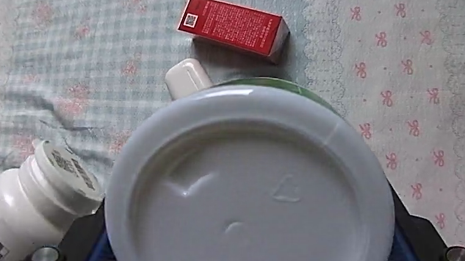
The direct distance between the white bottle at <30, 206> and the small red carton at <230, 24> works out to 11 in.
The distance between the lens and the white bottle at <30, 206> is 5 in.
